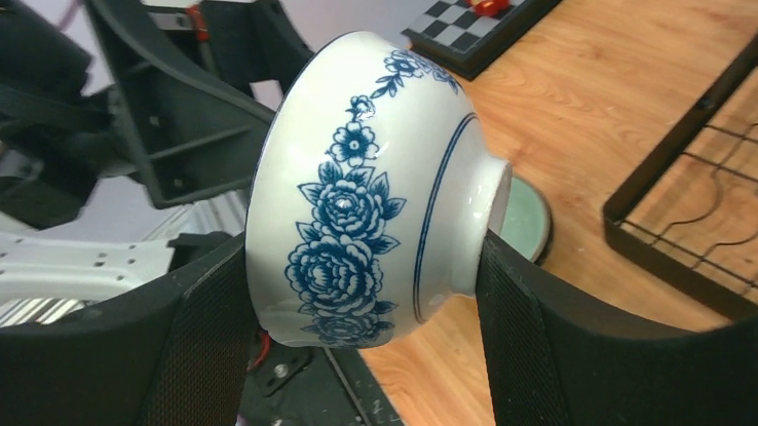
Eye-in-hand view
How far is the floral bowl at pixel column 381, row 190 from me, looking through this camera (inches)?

4.4 inches

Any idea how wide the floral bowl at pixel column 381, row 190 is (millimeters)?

65 millimeters

